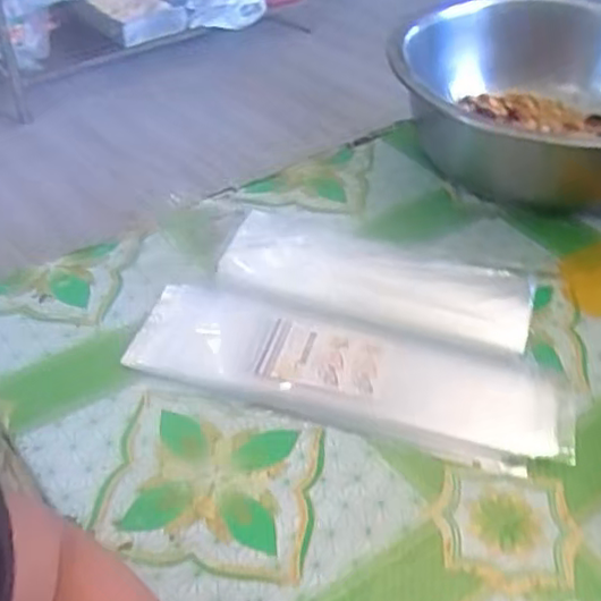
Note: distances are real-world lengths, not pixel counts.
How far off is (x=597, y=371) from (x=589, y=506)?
13.6 cm

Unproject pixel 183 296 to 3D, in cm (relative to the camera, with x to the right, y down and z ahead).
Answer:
(-10.5, -0.3, 67.1)

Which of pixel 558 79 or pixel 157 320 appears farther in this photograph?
pixel 558 79

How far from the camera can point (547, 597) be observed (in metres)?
0.483

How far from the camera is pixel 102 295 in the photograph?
0.678 metres

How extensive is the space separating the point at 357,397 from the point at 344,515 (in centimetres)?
10.1

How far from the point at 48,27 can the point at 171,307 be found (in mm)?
1738

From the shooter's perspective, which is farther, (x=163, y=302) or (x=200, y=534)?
(x=163, y=302)

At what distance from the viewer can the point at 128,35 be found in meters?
2.209

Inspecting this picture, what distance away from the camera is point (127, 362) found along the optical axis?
610mm

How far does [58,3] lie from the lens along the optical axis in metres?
2.027

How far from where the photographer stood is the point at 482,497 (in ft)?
1.759

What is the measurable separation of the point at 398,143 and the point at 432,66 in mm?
112

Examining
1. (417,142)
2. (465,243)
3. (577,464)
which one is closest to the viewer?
(577,464)

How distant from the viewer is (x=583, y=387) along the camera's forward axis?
2.027 feet

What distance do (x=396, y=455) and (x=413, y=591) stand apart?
0.109 metres

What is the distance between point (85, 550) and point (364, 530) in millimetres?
213

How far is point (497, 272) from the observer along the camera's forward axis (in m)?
0.682

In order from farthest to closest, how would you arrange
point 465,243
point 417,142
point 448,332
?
point 417,142 → point 465,243 → point 448,332

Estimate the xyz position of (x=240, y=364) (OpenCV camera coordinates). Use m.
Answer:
(-0.048, 0.051, 0.600)

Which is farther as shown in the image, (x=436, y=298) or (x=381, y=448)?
(x=436, y=298)

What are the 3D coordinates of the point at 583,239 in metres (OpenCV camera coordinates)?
(0.289, -0.062, 0.771)

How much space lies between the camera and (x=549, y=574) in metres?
0.495
